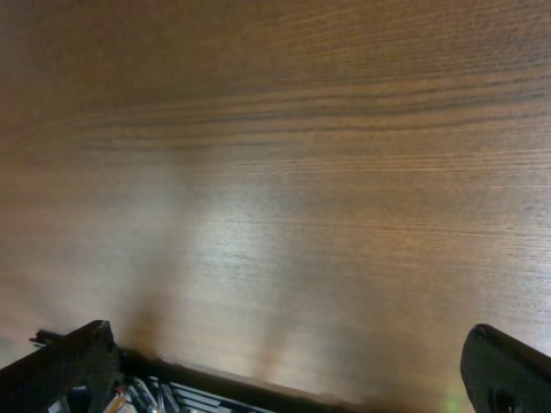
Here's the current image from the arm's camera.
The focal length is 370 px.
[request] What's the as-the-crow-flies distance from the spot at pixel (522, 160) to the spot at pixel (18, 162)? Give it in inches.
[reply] 18.7
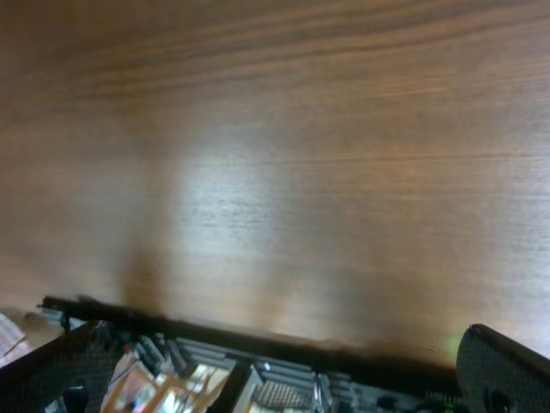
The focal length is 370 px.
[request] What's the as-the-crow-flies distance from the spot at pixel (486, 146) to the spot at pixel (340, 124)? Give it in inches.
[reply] 3.6
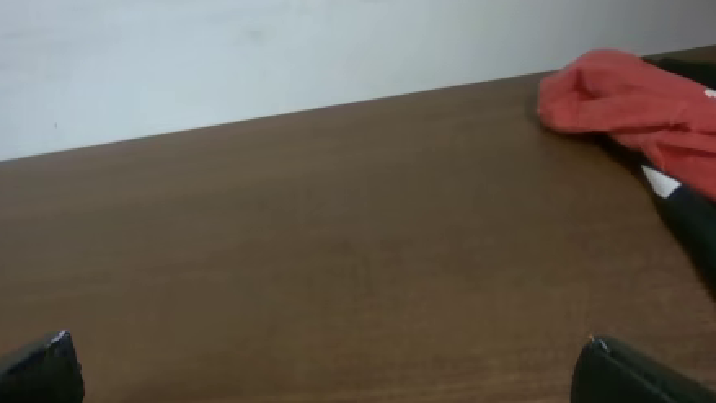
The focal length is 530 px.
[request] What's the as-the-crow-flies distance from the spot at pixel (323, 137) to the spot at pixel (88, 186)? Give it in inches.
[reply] 10.1
